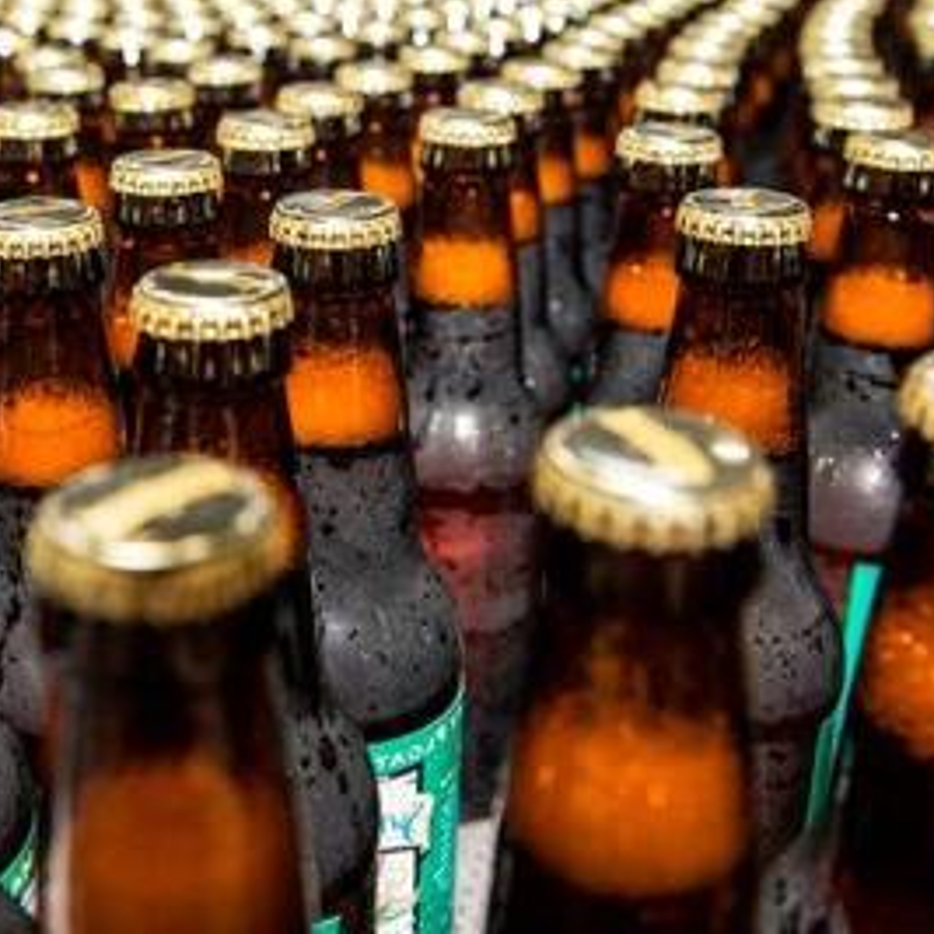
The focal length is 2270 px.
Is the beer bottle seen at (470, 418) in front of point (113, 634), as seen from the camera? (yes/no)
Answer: no
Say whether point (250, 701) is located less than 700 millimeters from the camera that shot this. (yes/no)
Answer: yes
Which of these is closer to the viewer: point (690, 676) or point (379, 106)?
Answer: point (690, 676)
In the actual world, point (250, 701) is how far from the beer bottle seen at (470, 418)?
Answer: 296 millimeters
